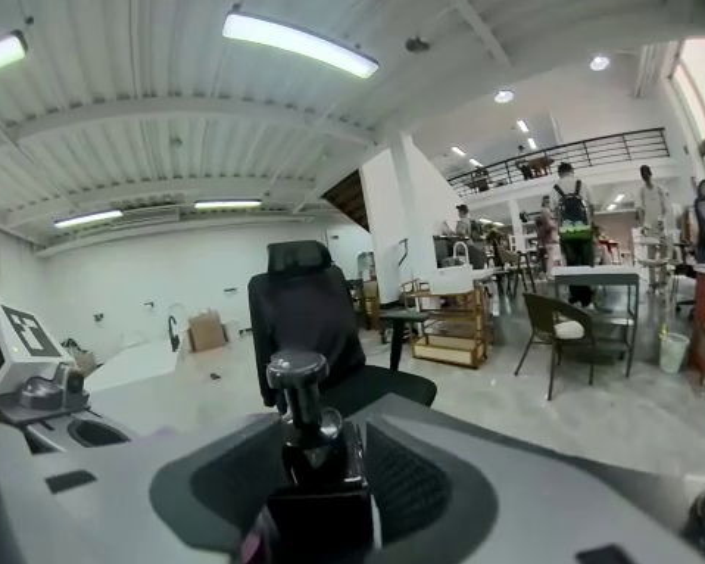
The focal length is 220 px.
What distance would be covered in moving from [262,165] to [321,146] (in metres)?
1.014

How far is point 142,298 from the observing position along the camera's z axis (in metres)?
3.411

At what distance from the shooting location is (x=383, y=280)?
11.522 ft

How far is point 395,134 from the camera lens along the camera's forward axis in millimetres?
2706

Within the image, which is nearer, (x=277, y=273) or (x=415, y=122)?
(x=277, y=273)

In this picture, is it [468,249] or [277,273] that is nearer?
[277,273]

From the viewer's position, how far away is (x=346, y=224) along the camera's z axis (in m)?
5.813

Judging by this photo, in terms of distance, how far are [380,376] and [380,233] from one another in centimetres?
284.2

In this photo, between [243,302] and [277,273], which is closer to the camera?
[277,273]

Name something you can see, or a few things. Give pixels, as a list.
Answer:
- dark soap dispenser (317, 467)

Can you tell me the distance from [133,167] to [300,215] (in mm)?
3730

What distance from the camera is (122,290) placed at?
3.164m

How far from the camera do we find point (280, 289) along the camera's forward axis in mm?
975

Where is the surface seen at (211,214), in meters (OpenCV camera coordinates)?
(-3.044, -1.572, 4.249)

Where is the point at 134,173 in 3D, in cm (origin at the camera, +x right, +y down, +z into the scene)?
(-300.8, -168.6, 216.3)

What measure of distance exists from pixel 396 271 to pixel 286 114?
267.8cm

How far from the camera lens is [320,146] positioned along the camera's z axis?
317.5 centimetres

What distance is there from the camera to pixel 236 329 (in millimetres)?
4197
